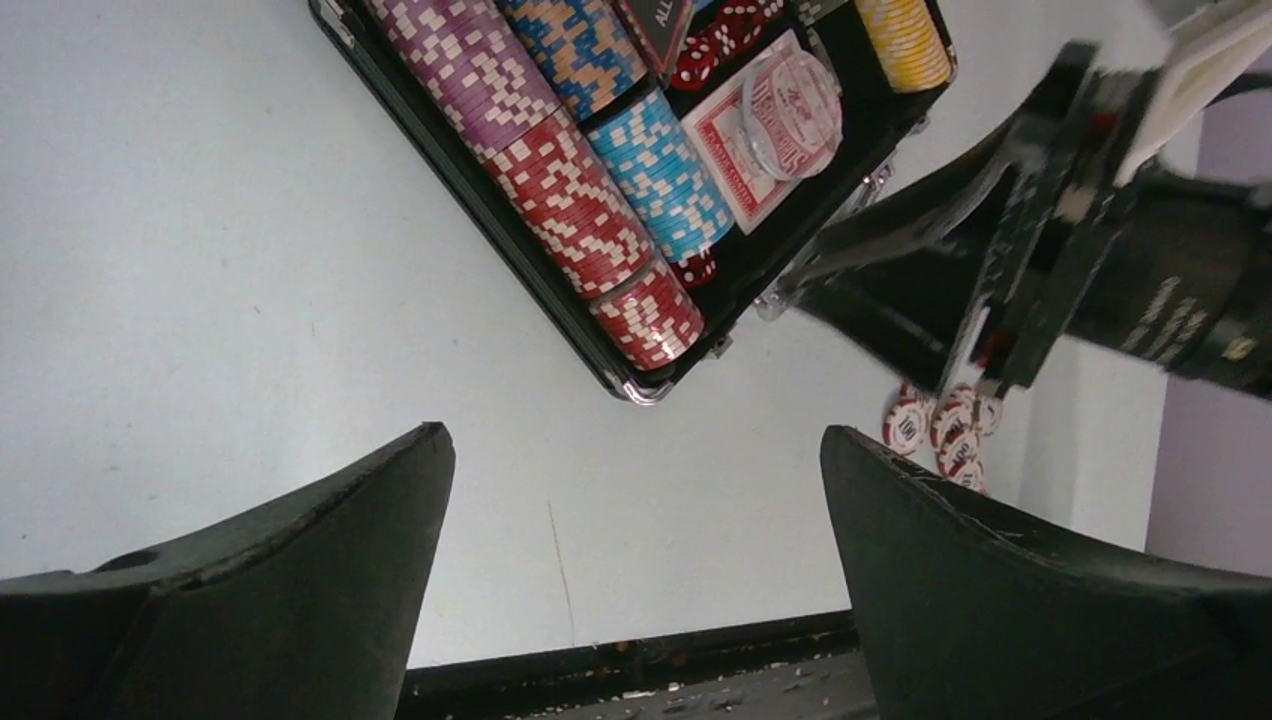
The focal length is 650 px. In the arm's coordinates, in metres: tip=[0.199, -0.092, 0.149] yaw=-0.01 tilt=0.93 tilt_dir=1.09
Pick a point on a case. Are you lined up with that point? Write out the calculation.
Case: pixel (885, 113)
Going straight down, the gripper lands at: (453, 379)
Offset right in the picture ≈ 0.239 m
Offset up in the picture ≈ 0.139 m
Picture right, in the arm's axes = (cos(yaw), sin(yaw)) = (cos(-0.01), sin(-0.01)) = (1.000, -0.010)
Picture up, in the arm's axes = (-sin(yaw), cos(yaw)) = (0.010, 1.000)
Move = offset right × picture right + offset up × picture up = 0.239 × (1.000, -0.010) + 0.139 × (0.010, 1.000) = (0.240, 0.137) m
Goal = tip + move = (0.199, -0.092) + (0.240, 0.137) = (0.439, 0.045) m
Length of the move = √(0.240² + 0.137²) = 0.276 m
Lined up (within 0.02 m)? 0.276 ≥ 0.02, so no
